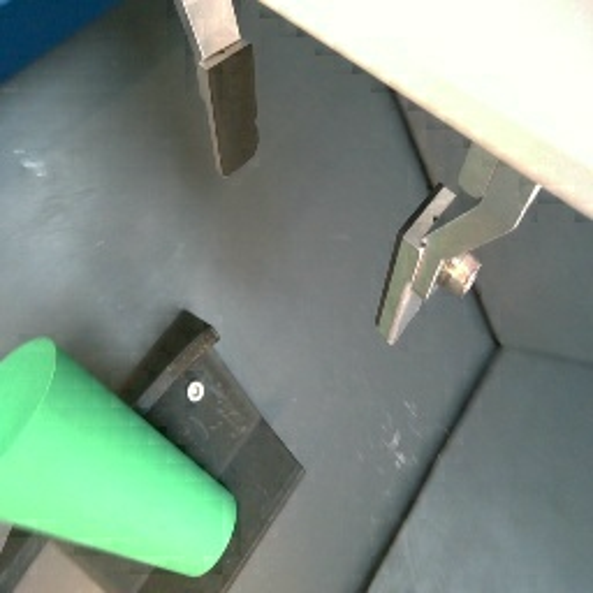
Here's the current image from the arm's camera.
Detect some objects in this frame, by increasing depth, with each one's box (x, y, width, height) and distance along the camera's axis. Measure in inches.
green cup: [0, 338, 236, 239], 4.6 in
black plastic holder: [0, 310, 303, 283], 8.9 in

